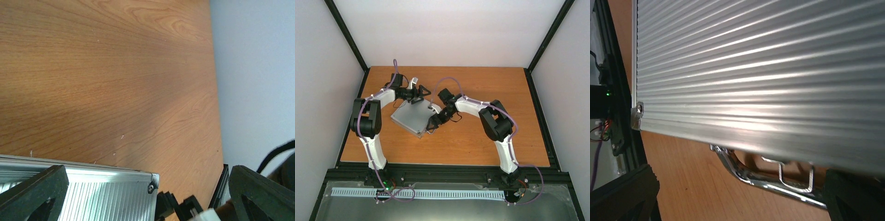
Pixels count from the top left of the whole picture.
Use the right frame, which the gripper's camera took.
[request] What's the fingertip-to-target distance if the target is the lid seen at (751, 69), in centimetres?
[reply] It measures 5.6 cm.
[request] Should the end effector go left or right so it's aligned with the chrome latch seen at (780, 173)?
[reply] I'd say right.
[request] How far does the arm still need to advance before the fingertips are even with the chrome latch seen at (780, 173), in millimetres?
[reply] About 20 mm, forward only.
